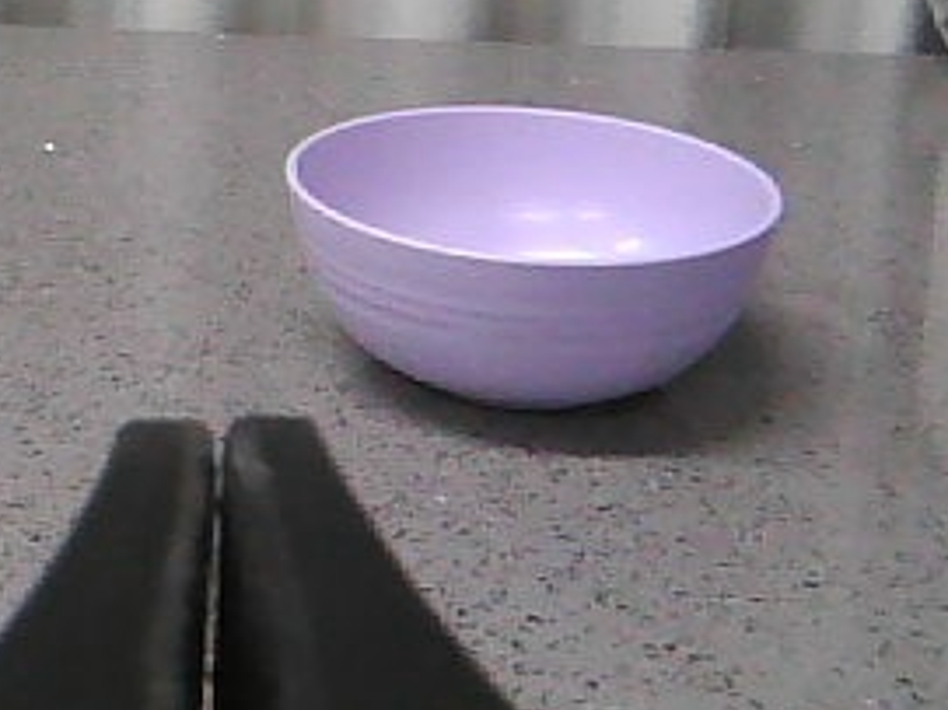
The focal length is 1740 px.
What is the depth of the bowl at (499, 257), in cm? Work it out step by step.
Real size ≈ 11.5 cm
Endpoints: (309, 257), (760, 257)
Apparent size = 760 - 309 = 451 px
Depth = focal length × real size / apparent size = 1740 × 11.5 / 451 = 44.4 cm
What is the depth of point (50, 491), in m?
0.428
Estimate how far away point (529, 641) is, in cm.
36.8
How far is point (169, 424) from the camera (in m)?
0.113
